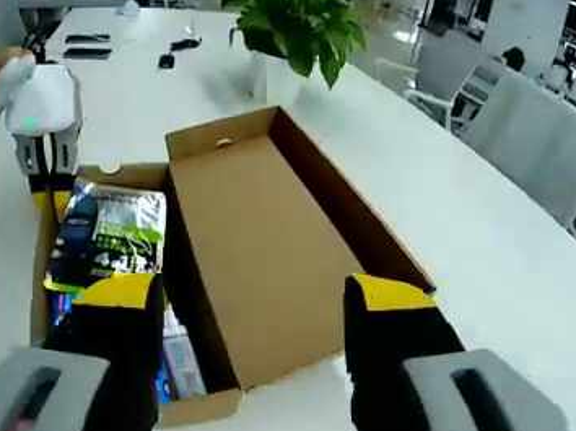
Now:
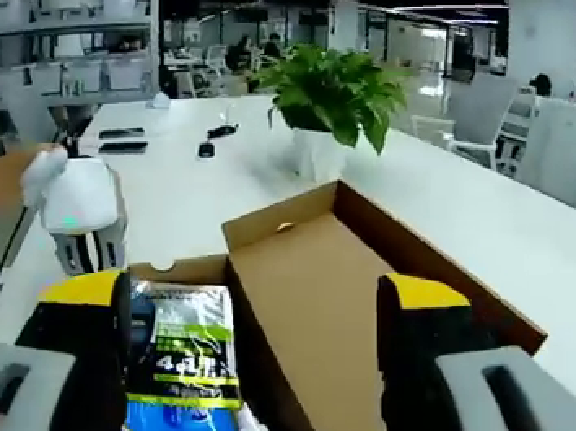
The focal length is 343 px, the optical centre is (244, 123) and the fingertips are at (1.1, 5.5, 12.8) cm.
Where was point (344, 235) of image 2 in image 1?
[276, 159]
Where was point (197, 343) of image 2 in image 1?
[132, 243]
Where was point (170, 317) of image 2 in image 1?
[110, 218]
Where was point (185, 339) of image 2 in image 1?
[121, 239]
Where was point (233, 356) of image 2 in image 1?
[161, 258]
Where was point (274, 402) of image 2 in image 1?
[194, 307]
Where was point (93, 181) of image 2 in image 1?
[57, 87]
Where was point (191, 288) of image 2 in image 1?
[132, 192]
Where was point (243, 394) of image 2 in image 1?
[167, 295]
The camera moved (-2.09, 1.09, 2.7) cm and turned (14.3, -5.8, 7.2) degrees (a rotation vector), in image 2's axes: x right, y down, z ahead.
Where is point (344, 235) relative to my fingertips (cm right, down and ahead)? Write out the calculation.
Match in image 1: (276, 159)
Lens distortion: too large to triangulate
Depth ≈ 35.7 cm
Right of the camera ≈ 11.1 cm
Down from the camera ≈ 12.4 cm
From the fingertips = (right, down, depth) - fingertips = (11.1, 12.4, 35.7) - (1.1, 5.5, 12.8) = (10.0, 6.9, 22.9) cm
Between the fingers? no
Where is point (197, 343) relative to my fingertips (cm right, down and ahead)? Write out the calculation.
Match in image 1: (132, 243)
Lens distortion: too large to triangulate
Depth ≈ 27.3 cm
Right of the camera ≈ -4.4 cm
Down from the camera ≈ 20.8 cm
From the fingertips = (right, down, depth) - fingertips = (-4.4, 20.8, 27.3) - (1.1, 5.5, 12.8) = (-5.5, 15.3, 14.5) cm
Between the fingers? no
